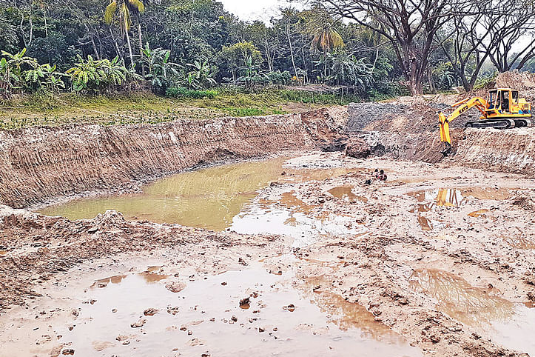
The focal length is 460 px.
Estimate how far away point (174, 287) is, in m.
7.91
